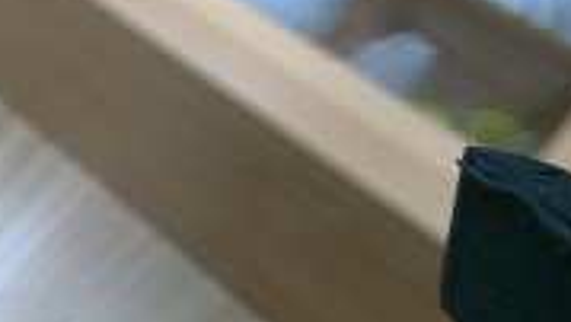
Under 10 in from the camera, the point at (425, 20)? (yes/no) yes
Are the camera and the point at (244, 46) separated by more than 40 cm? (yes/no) no
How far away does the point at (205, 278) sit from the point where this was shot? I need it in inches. 8.5 in
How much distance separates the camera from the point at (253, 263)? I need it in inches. 7.6 in
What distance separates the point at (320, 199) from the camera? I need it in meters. 0.156 m
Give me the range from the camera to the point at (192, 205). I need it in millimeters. 195 mm
